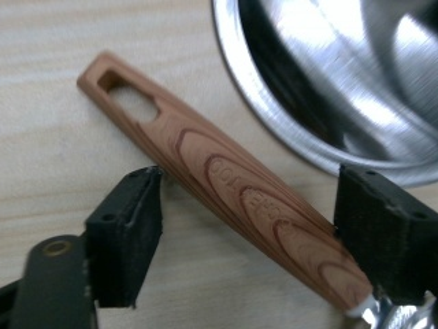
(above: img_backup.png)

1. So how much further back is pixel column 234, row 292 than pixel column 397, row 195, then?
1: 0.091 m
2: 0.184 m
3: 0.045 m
3: 0.045 m
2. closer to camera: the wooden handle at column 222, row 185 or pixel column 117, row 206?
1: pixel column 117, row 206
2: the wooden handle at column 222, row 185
1: pixel column 117, row 206
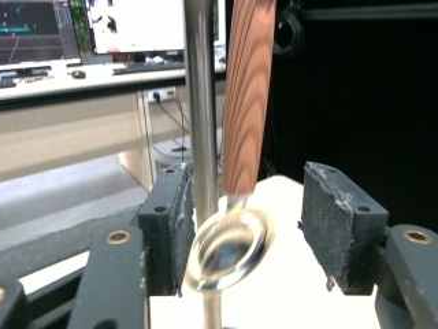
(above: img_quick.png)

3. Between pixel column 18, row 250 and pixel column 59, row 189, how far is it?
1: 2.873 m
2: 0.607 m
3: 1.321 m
2: 0.607 m
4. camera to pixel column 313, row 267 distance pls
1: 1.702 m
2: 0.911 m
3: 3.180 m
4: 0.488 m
4: 0.488 m
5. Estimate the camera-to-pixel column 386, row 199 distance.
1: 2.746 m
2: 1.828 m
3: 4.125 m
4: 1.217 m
4: 1.217 m
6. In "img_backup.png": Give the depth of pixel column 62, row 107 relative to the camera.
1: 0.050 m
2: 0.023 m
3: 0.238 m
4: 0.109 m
4: 0.109 m
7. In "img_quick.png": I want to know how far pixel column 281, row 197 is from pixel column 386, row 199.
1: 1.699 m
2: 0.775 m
2: 0.775 m
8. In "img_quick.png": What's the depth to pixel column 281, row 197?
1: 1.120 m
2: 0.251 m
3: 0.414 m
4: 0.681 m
4: 0.681 m
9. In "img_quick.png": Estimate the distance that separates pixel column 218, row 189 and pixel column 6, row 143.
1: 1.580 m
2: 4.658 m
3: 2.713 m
1: 1.580 m
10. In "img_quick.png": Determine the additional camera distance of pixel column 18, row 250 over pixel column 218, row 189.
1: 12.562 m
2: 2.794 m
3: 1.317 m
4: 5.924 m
3: 1.317 m
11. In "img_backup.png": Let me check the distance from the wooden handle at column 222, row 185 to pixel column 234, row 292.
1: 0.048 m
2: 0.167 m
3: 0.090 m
1: 0.048 m
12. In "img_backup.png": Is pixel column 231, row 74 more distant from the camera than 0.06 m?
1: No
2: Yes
2: Yes
